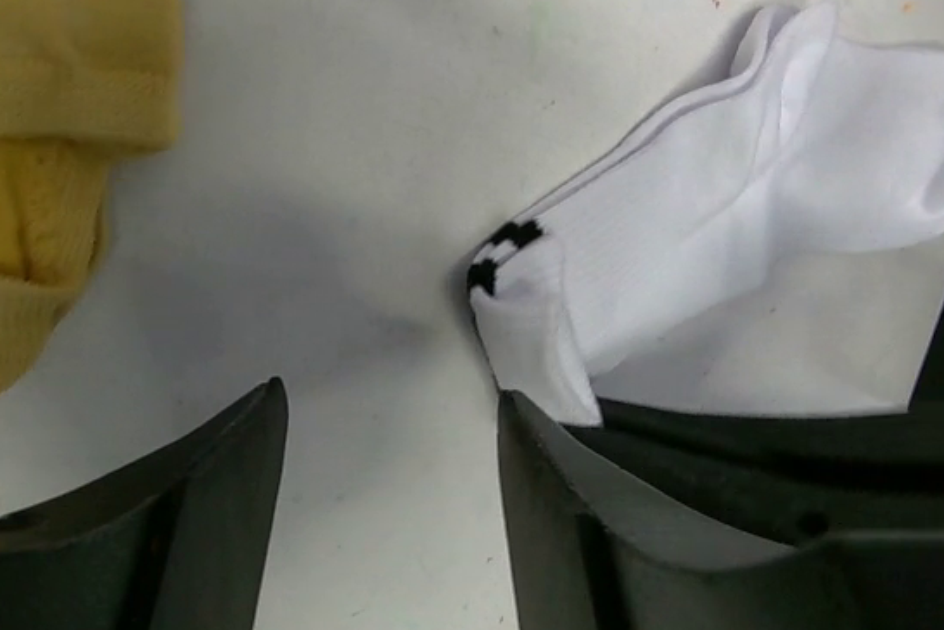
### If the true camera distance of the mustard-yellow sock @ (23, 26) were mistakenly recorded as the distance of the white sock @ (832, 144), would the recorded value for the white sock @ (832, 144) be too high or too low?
too low

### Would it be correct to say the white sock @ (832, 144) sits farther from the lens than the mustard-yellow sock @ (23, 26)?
yes

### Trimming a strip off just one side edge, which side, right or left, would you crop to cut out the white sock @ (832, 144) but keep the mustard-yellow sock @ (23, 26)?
right

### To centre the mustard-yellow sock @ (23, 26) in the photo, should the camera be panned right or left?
left

